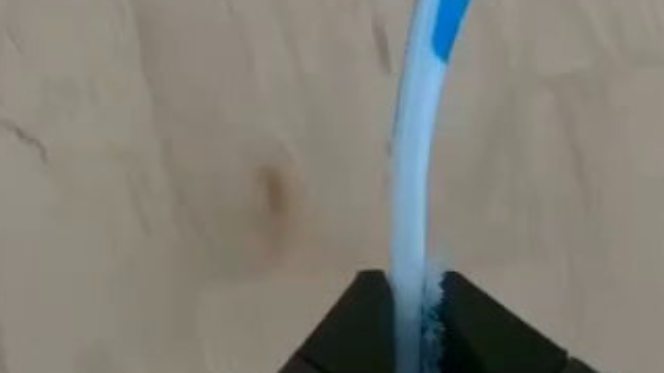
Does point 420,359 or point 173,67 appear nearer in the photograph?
point 420,359

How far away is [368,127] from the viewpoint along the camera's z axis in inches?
6.90

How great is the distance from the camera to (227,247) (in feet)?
0.563

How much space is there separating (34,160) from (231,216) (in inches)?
1.97

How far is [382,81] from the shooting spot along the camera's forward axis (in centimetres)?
17.5

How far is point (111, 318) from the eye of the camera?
0.168 meters

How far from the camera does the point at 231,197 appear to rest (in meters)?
0.171

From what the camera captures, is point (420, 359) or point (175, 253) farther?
point (175, 253)

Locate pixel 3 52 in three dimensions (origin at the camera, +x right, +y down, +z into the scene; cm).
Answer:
(-8.0, -3.3, 16.3)

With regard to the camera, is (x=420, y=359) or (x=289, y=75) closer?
(x=420, y=359)

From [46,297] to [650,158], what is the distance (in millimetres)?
165

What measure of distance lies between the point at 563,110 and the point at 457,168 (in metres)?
0.034

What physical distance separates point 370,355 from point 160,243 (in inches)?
4.21

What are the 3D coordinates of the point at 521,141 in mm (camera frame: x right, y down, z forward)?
(52, -12, 181)

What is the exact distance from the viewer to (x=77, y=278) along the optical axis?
0.548 feet

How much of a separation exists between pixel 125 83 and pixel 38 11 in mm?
27

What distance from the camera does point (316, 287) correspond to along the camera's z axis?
0.175 metres

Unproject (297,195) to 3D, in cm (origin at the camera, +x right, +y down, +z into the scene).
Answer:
(-0.9, 0.2, 17.3)

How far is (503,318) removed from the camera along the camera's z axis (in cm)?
8.6

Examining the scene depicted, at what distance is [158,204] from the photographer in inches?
6.66

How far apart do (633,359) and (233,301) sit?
11.3 cm
